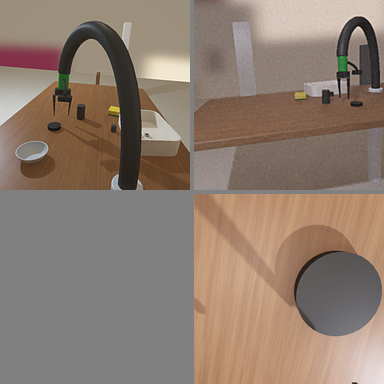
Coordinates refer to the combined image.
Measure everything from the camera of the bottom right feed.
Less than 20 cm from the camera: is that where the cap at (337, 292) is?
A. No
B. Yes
B
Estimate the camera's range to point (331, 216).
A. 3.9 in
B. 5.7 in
B
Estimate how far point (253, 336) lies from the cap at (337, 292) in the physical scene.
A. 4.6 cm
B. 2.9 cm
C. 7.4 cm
C
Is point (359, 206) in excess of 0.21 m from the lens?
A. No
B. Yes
A
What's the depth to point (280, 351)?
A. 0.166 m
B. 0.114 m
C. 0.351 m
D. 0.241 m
A
